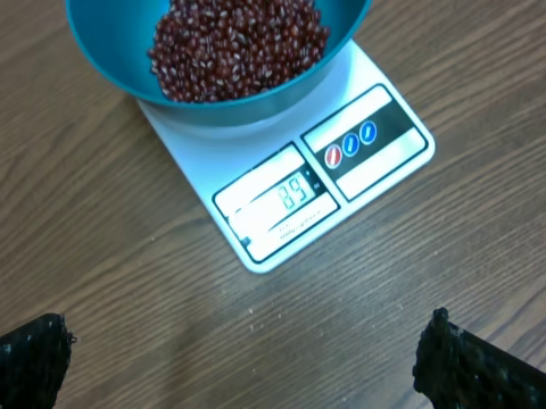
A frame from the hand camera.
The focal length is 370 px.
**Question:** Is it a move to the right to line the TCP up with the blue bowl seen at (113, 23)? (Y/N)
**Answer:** N

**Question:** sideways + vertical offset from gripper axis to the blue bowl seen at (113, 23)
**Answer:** You'd move 8.5 cm to the left and 7.4 cm up.

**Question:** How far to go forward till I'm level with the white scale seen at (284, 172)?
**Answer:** 16.2 cm or so.

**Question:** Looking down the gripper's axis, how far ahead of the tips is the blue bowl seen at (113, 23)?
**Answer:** Estimated 18.5 cm.

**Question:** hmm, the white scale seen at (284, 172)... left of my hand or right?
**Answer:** Pretty sure it's right.

